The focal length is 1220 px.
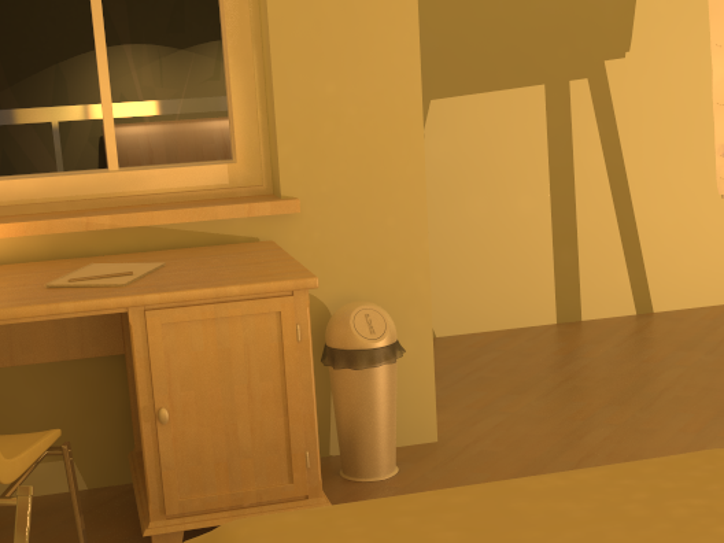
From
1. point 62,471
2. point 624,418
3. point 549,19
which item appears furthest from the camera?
point 549,19

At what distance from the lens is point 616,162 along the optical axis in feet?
18.0

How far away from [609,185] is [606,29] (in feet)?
2.25

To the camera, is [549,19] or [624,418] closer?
[624,418]

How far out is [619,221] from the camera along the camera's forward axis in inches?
218

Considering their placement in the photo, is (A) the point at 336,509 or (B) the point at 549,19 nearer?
(A) the point at 336,509

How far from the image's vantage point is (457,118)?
5.27 m

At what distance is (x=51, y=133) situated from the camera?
3.68 meters

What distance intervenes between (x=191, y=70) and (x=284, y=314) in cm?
104

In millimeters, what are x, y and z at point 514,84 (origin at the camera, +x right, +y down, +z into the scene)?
(664, -809, 5308)

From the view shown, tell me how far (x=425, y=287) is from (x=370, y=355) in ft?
1.39

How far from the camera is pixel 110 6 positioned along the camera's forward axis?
3665mm

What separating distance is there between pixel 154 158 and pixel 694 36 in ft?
9.24

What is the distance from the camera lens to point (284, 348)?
10.1ft

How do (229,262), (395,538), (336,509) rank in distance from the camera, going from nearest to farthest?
(395,538) → (336,509) → (229,262)

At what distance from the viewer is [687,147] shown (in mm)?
5554

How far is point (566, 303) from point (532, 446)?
176 cm

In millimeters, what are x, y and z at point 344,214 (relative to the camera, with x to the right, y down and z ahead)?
(-52, -174, 3777)

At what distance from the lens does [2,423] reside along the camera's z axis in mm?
3630

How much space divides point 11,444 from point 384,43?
167 centimetres

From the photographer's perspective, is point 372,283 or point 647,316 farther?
point 647,316

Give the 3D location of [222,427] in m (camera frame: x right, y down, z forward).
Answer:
(-0.35, 0.40, 3.09)

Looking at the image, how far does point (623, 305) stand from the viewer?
5607 millimetres
